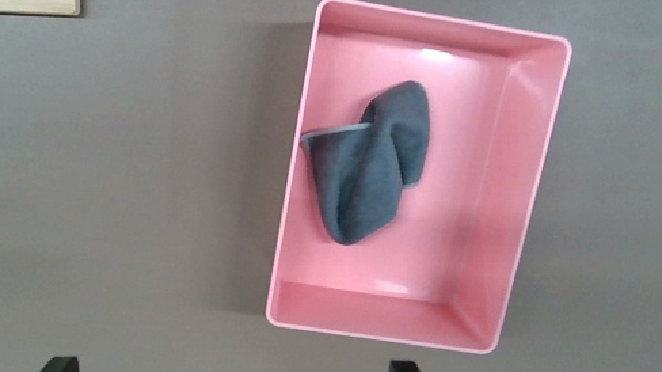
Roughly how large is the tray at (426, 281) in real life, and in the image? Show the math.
Physical size ≈ 32.6 cm
Edge pixels: (388, 340), (446, 17)
Size in the image = sqrt((446 - 388)^2 + (340 - 17)^2) = 328 px
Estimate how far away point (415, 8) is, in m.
0.574
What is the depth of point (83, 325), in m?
0.631
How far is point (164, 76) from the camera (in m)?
0.581
